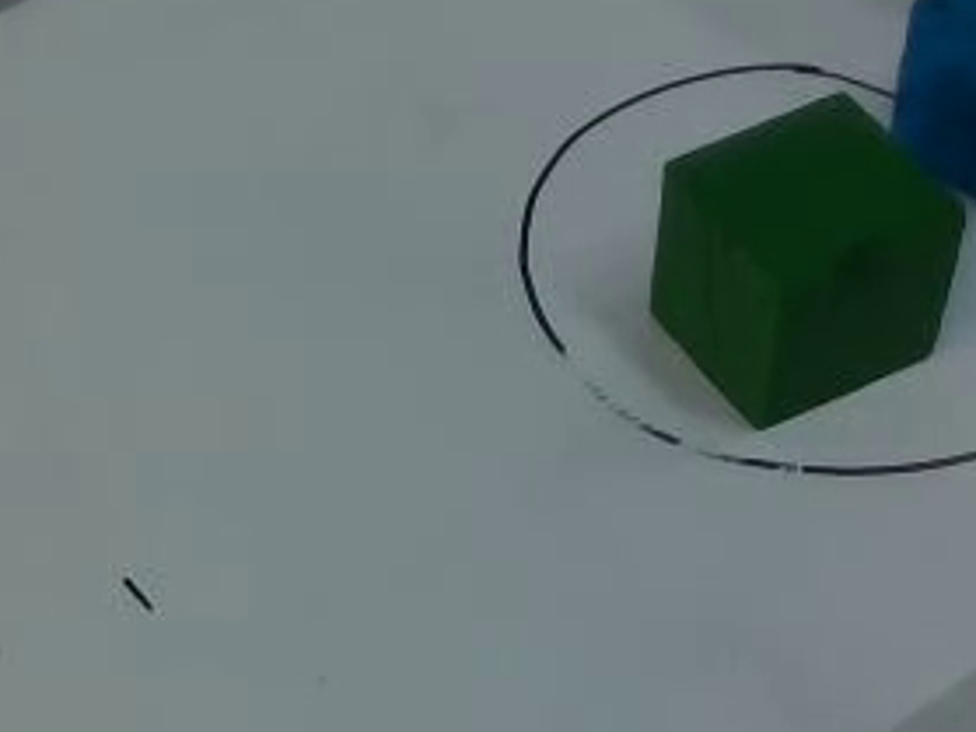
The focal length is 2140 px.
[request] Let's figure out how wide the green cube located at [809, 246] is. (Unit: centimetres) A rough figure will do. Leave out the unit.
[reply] 7
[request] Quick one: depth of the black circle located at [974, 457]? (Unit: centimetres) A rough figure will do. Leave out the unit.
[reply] 50
